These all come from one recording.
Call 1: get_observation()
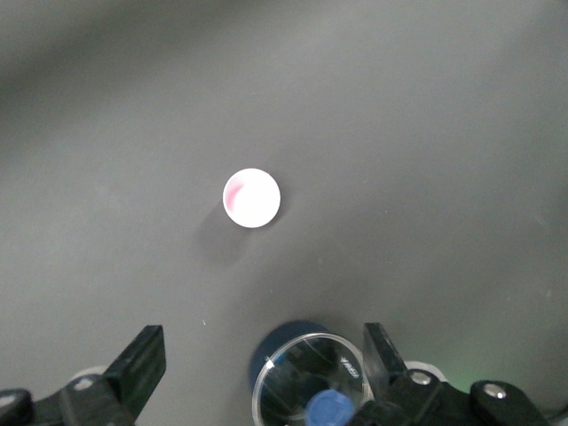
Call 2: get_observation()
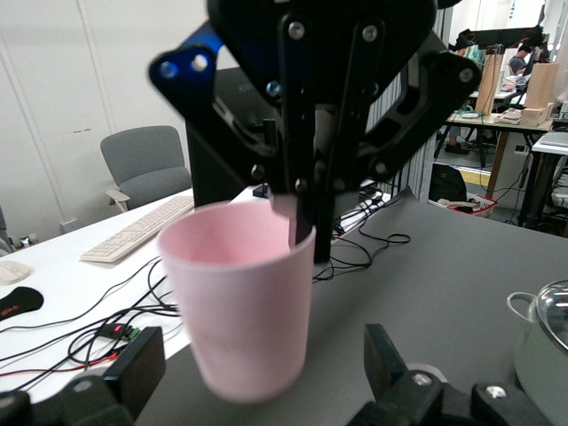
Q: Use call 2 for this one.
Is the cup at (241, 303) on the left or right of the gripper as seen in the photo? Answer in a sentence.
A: Relative to the gripper, the cup at (241, 303) is on the left.
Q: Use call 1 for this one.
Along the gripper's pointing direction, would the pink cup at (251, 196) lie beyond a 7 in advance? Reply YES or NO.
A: YES
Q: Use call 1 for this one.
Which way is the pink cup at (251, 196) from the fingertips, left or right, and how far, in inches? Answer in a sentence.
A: With respect to the gripper tips, the lateral displacement of the pink cup at (251, 196) is 1.6 in to the left.
